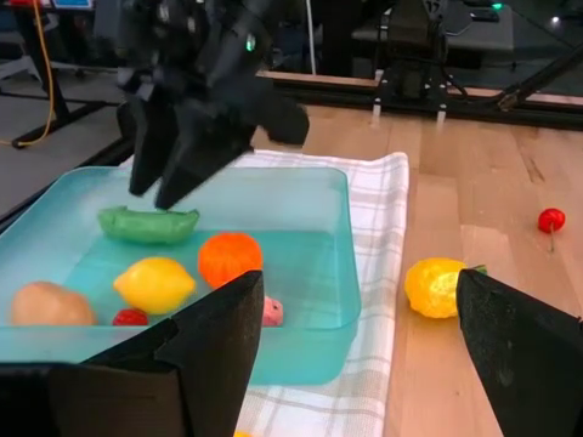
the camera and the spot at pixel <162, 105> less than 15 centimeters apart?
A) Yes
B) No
B
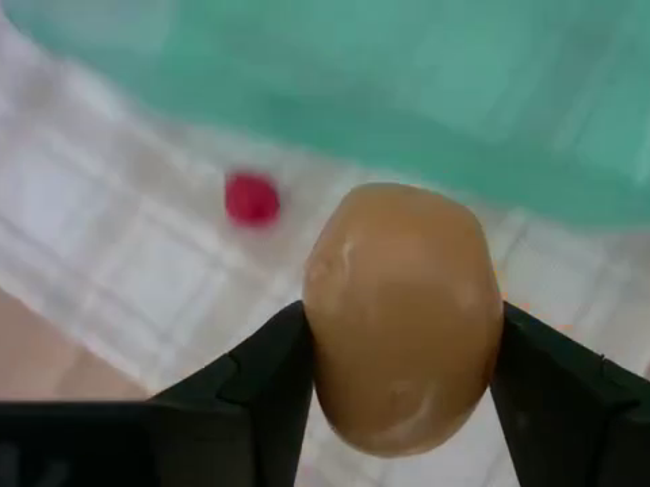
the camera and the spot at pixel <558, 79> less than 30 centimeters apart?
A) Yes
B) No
A
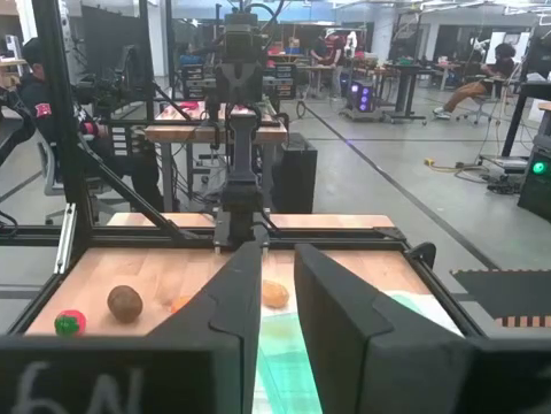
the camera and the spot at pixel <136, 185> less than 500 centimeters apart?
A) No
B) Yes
B
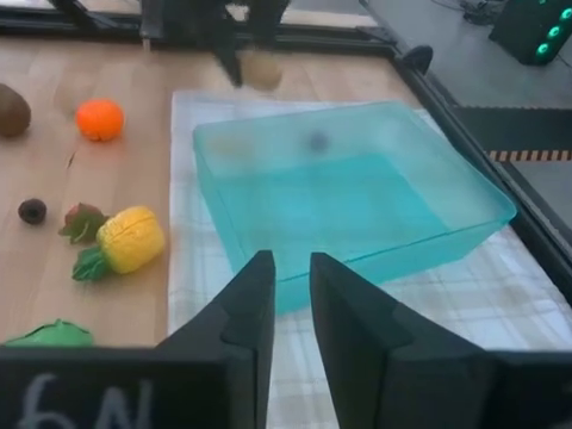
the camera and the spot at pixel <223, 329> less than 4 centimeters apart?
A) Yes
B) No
B
